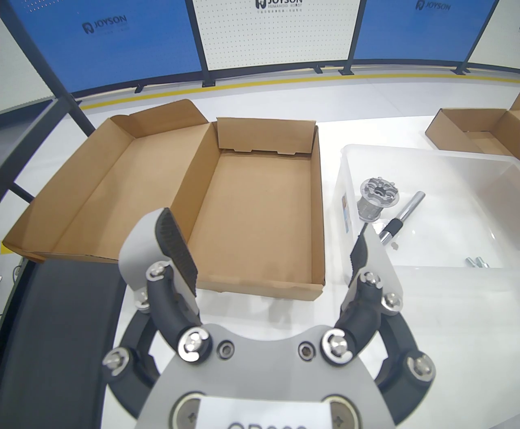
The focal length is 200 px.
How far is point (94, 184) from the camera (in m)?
0.371
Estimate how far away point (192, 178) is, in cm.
34.0
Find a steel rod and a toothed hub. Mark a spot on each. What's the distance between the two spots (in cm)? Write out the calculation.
Steel rod: pixel (404, 215), depth ≈ 31.9 cm
Toothed hub: pixel (378, 196), depth ≈ 29.1 cm
Gap across the image ≈ 7.1 cm
Depth gap = 31.9 − 29.1 = 2.8 cm
Straight-line distance = √(gap across the image² + depth gap²) = √(7.1² + 2.8²) = 7.6 cm
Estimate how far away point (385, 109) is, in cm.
139.1
